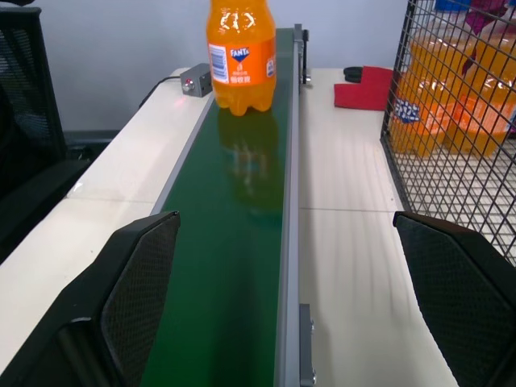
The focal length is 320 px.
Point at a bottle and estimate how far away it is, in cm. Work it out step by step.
Pixel: (240, 30)
Edge pixels: (209, 58), (274, 57)
Apparent size = sqrt((274 - 209)**2 + (58 - 57)**2) = 65 px
Real size ~ 6.2 cm
Depth = focal length * real size / apparent size = 320 * 6.2 / 65 = 30.5 cm
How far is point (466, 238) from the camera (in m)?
0.073
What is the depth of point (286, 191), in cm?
21.8
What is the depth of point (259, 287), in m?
0.160
